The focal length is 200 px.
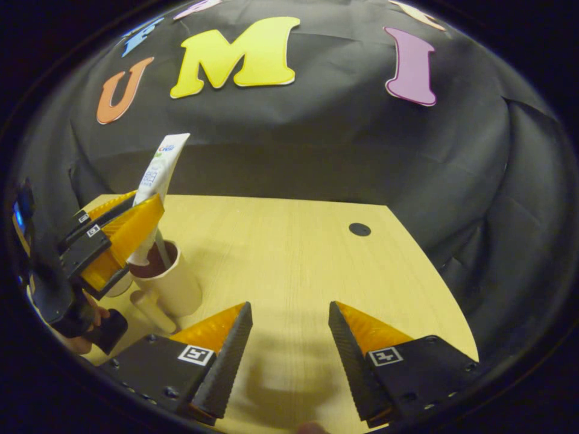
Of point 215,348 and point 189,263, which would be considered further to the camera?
point 189,263

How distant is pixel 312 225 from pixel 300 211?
67 mm

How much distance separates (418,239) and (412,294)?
0.412 meters

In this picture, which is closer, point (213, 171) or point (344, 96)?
point (344, 96)

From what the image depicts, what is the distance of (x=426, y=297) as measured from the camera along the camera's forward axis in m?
0.231

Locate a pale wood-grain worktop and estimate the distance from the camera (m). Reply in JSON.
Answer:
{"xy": [293, 259], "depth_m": 0.309}

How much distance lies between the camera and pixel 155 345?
2.24 inches

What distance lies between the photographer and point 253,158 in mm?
451

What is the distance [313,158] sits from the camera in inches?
17.51

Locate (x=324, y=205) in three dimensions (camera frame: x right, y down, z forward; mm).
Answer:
(88, -33, 491)

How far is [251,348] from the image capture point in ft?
0.547

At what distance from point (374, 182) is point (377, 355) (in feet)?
1.577

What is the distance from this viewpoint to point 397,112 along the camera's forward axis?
353 mm

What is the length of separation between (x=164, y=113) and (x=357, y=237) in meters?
0.577

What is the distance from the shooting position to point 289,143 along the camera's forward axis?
424 mm

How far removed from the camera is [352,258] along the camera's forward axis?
12.43 inches

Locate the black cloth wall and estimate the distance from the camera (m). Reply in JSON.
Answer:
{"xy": [450, 181], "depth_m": 0.439}

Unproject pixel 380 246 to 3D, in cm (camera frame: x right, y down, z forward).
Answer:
(17.4, 6.1, 34.7)

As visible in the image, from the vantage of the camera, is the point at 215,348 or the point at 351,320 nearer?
the point at 215,348
